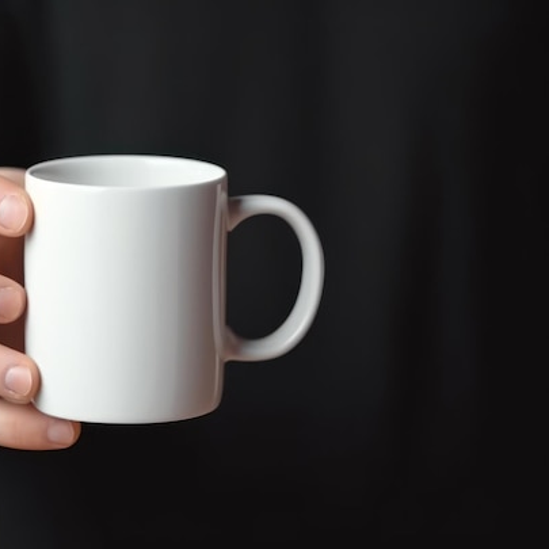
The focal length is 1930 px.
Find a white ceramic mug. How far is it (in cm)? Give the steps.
Position in the image: (144, 285)
Edge pixels: (92, 420), (190, 160)
Size in pixels = sqrt((190 - 92)^2 + (420 - 160)^2) = 278 px
Physical size ≈ 10.9 cm
Distance = focal length * physical size / size in pixels = 1930 * 10.9 / 278 = 75.7 cm
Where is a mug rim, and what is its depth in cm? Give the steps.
Position in the image: (145, 160)
Edge pixels: (26, 171), (227, 174)
Size in pixels = sqrt((227 - 26)^2 + (174 - 171)^2) = 201 px
Physical size ≈ 8.3 cm
Distance = focal length * physical size / size in pixels = 1930 * 8.3 / 201 = 79.7 cm
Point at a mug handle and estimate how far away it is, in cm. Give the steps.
Position in the image: (305, 288)
Edge pixels: (275, 357), (283, 199)
Size in pixels = sqrt((283 - 275)^2 + (357 - 199)^2) = 158 px
Physical size ≈ 6.4 cm
Distance = focal length * physical size / size in pixels = 1930 * 6.4 / 158 = 78.2 cm
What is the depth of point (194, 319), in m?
0.763
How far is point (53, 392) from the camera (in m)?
0.767
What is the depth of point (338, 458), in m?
1.071
